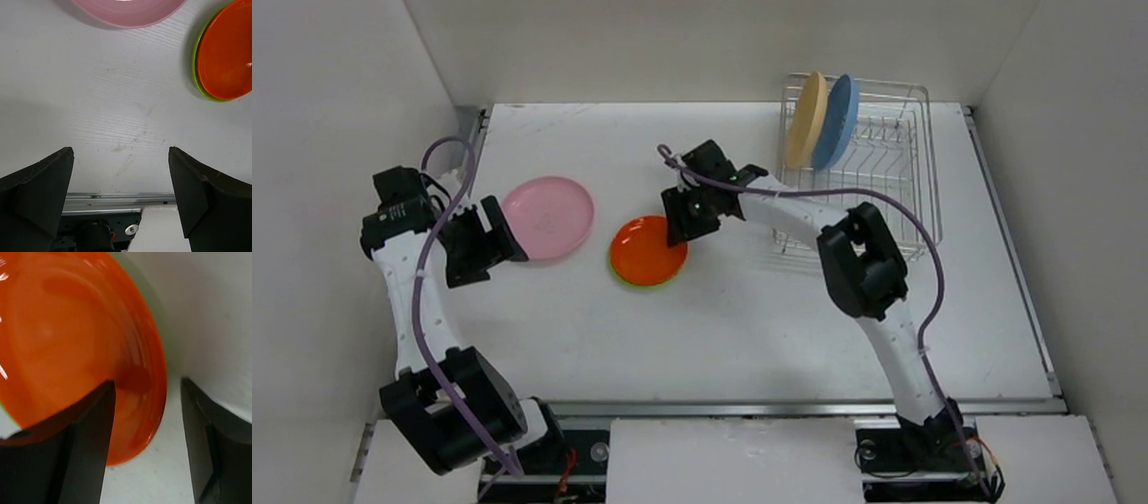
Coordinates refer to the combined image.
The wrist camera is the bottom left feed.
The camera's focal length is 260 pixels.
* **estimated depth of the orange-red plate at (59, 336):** 0.167 m
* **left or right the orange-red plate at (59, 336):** left
